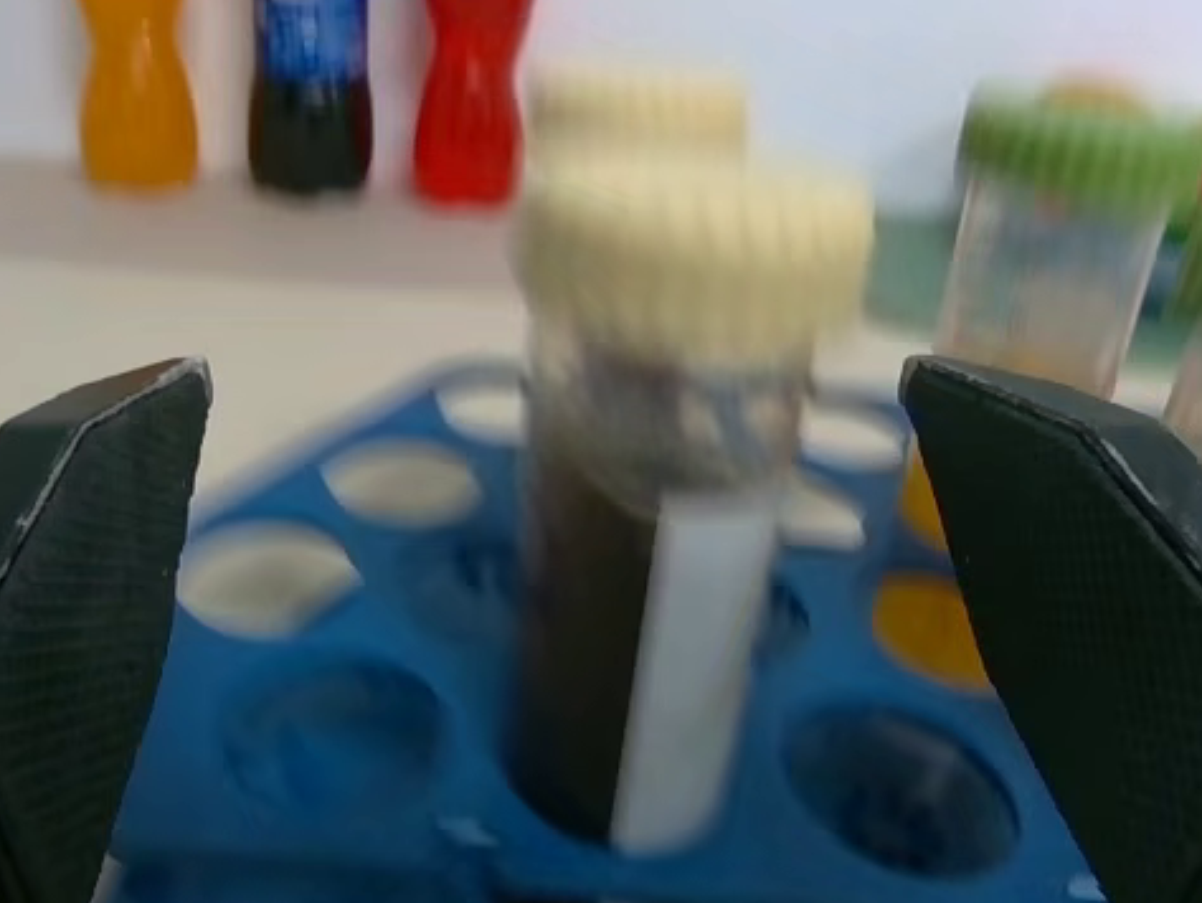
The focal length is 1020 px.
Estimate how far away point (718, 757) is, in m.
0.121
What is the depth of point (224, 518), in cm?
17.3
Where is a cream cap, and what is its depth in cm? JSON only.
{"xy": [696, 257], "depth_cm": 9.8}
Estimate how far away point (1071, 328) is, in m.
0.157
